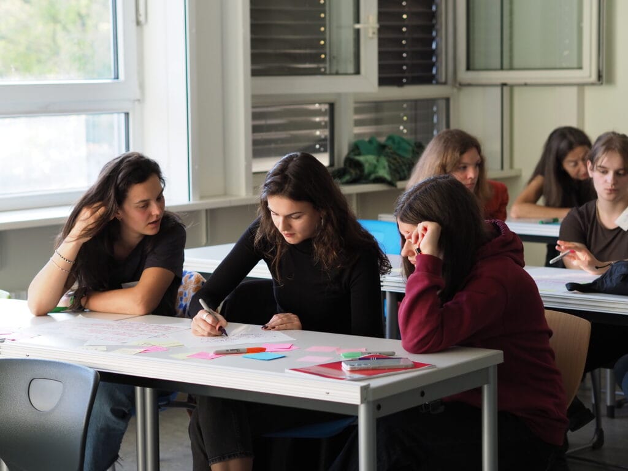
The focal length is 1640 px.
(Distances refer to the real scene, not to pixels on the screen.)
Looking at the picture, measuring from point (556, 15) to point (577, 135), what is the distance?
1402 millimetres

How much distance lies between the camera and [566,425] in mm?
3920

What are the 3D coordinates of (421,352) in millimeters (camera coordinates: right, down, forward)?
(243, 267, 3732)

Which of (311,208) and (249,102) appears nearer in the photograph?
(311,208)

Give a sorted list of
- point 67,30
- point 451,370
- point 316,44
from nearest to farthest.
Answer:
1. point 451,370
2. point 67,30
3. point 316,44

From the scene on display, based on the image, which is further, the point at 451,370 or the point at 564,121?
the point at 564,121

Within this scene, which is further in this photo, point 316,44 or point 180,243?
point 316,44

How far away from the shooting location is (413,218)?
396 cm

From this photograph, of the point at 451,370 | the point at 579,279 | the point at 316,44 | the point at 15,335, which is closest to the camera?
the point at 451,370

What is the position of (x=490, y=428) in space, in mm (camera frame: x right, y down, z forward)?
(396, 432, 3680)

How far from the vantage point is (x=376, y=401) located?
10.7 feet

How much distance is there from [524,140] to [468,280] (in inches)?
250

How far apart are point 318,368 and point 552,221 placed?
445 cm

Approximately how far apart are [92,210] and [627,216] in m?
2.19

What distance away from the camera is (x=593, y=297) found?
15.9 ft

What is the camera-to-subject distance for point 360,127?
370 inches

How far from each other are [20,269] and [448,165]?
176 centimetres

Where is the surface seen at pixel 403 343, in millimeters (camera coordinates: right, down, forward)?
(207, 248, 3794)

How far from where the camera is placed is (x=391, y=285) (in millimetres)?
5509

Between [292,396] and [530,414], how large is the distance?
2.37 feet

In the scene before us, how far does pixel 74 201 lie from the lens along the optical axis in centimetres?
722

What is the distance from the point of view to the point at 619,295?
4.91 meters

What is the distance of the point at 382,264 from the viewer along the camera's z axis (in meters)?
4.58
